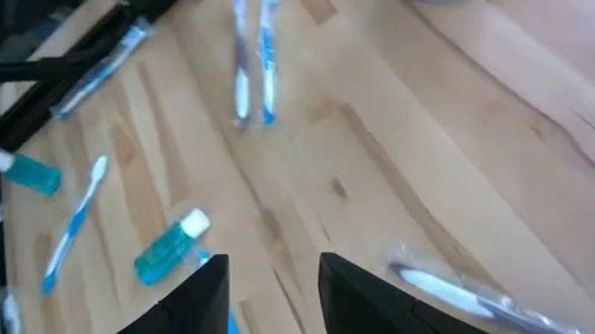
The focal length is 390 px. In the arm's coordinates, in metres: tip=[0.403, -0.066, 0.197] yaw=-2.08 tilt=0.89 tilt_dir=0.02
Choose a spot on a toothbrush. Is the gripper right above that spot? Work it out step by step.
Toothbrush: at (99, 168)
Where the gripper would land: (412, 324)
Offset right in the picture ≈ -0.339 m
Offset up in the picture ≈ 0.203 m
Picture right, in the arm's axes = (cos(yaw), sin(yaw)) = (cos(-2.08), sin(-2.08)) = (-0.487, -0.873)
Picture up, in the arm's axes = (-sin(yaw), cos(yaw)) = (0.873, -0.487)
Move = offset right × picture right + offset up × picture up = -0.339 × (-0.487, -0.873) + 0.203 × (0.873, -0.487) = (0.342, 0.197) m
New position = tip + move = (0.403, -0.066) + (0.342, 0.197) = (0.745, 0.131) m
Distance to move = √(0.342² + 0.197²) = 0.395 m
Lined up (within 0.02 m)? 0.395 ≥ 0.02, so no
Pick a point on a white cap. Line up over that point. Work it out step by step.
White cap: at (195, 222)
Where the gripper would land: (412, 324)
Offset right in the picture ≈ -0.179 m
Offset up in the picture ≈ 0.101 m
Picture right, in the arm's axes = (cos(yaw), sin(yaw)) = (cos(-2.08), sin(-2.08)) = (-0.487, -0.873)
Picture up, in the arm's axes = (-sin(yaw), cos(yaw)) = (0.873, -0.487)
Move = offset right × picture right + offset up × picture up = -0.179 × (-0.487, -0.873) + 0.101 × (0.873, -0.487) = (0.175, 0.107) m
New position = tip + move = (0.403, -0.066) + (0.175, 0.107) = (0.578, 0.041) m
Distance to move = √(0.175² + 0.107²) = 0.205 m
Lined up to begin with (within 0.02 m)? 0.205 ≥ 0.02, so no
